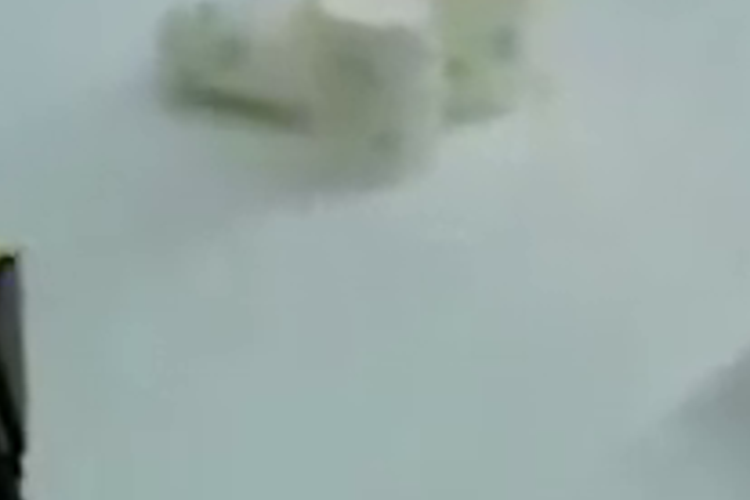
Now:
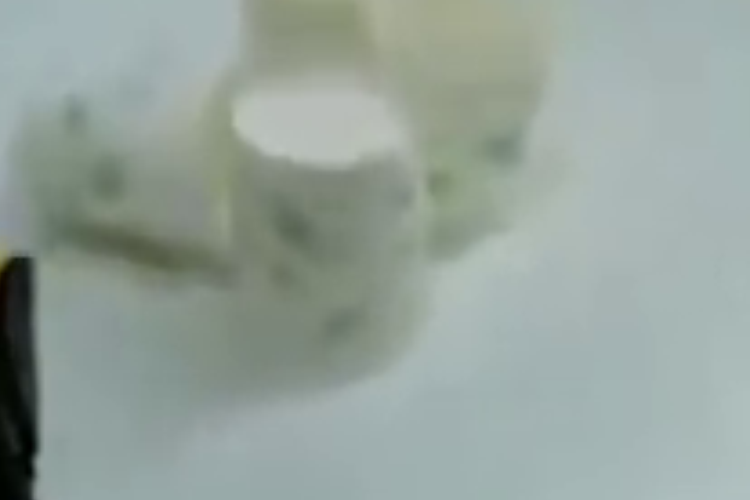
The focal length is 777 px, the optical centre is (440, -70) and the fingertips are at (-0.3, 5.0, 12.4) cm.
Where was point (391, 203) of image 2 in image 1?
[420, 55]
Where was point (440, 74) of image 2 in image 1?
out of view
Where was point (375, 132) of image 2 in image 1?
[411, 9]
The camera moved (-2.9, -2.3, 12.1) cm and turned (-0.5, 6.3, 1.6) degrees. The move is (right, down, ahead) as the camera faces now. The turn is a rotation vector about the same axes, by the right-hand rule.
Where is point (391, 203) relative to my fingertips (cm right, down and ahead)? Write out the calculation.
Same point in image 1: (420, 55)
Lens distortion: too large to triangulate
Estimated depth ≈ 20.2 cm
Right of the camera ≈ -1.3 cm
Down from the camera ≈ 7.4 cm
From the fingertips = (right, down, depth) − fingertips = (-1.3, 7.4, 20.2) − (-0.3, 5.0, 12.4) = (-1.0, 2.4, 7.8) cm
If I closed now, would that point be between the fingertips? no
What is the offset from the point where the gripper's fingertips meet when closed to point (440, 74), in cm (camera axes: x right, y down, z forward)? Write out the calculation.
Same point in image 1: out of view, so can't triangulate
Estimated depth ≈ 24.5 cm
Right of the camera = (x − centre x) × depth ÷ focal length = (440 − 440) × 24.5 ÷ 777 = 0.0 cm
Down from the camera = (y − centre y) × depth ÷ focal length = (74 − (-70)) × 24.5 ÷ 777 = 4.5 cm
From the fingertips = (right, down, depth) − fingertips = (0.0, 4.5, 24.5) − (-0.3, 5.0, 12.4) = (0.3, -0.5, 12.1) cm
If I closed now, would that point be between the fingertips? no
